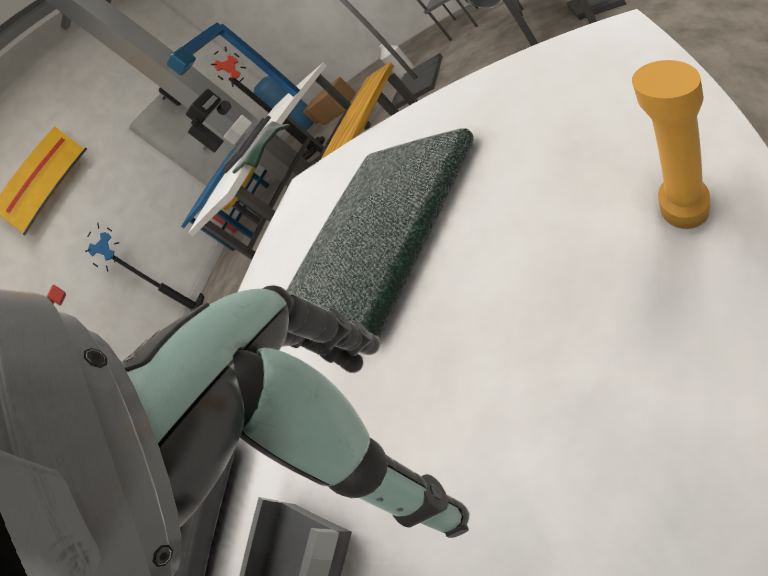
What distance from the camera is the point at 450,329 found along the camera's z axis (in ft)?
1.113

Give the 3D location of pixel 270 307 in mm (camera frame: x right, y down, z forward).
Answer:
(-33, 6, 99)

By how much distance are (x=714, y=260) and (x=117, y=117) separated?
6.063m

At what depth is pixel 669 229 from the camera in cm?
22.4

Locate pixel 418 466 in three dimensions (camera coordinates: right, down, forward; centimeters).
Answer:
(3.1, 15.8, 28.1)

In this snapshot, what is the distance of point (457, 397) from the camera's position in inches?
11.59

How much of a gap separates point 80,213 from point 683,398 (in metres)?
5.338

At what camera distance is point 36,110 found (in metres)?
2.674

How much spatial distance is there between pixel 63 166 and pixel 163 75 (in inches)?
82.35

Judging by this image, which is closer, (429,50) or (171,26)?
(429,50)

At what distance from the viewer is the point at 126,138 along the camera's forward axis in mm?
3832

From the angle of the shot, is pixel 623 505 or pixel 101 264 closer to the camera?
pixel 623 505

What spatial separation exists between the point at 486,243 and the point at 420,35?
17.863ft

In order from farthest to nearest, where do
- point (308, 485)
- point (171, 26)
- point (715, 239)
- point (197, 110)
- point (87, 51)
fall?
point (171, 26)
point (87, 51)
point (197, 110)
point (308, 485)
point (715, 239)

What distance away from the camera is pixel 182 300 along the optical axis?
4.085 m

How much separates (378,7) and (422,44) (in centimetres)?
131.2

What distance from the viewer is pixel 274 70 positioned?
233.8 cm

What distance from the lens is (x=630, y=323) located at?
0.220 metres

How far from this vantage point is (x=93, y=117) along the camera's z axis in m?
3.405

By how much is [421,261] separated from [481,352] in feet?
0.507

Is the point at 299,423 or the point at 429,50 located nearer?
the point at 299,423

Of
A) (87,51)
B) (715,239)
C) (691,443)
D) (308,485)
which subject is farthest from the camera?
(87,51)

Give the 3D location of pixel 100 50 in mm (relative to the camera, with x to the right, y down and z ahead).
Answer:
(-4583, -3840, 3358)
